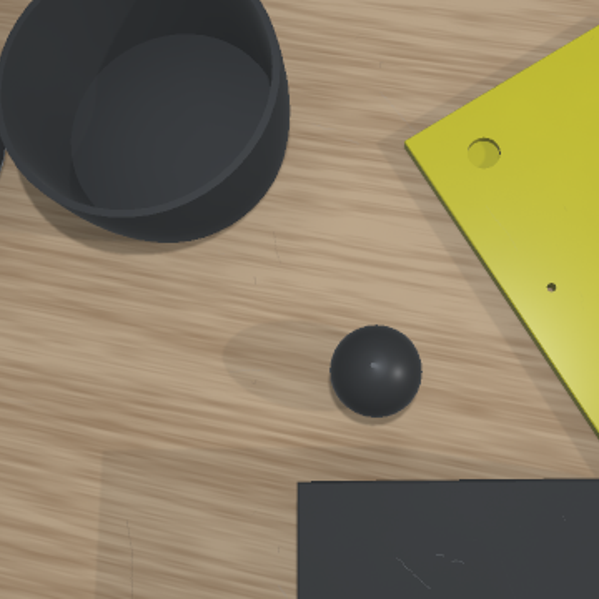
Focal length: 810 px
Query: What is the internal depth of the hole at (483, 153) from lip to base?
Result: 0.4 cm
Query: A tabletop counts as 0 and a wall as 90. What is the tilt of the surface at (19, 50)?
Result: 88°
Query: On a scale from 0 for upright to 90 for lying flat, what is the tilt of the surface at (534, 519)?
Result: 90°
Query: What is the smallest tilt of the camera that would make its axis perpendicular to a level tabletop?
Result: 15°
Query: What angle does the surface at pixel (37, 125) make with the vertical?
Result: 6°
